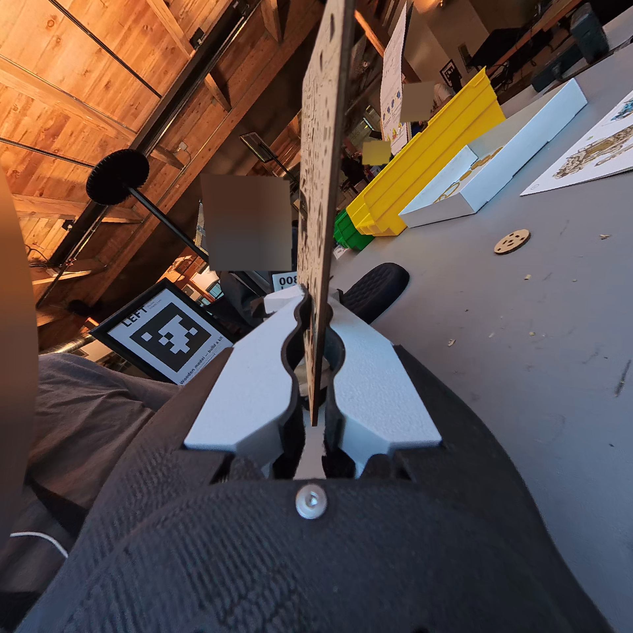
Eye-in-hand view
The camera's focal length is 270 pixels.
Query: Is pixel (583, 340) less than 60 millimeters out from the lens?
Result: No.
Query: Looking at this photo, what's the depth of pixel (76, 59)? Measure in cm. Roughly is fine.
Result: 246 centimeters.
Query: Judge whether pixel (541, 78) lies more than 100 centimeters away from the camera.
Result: No.
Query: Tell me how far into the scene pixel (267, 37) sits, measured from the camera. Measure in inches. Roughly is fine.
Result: 162 inches.
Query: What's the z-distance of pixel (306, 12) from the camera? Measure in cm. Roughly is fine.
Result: 404 centimeters.
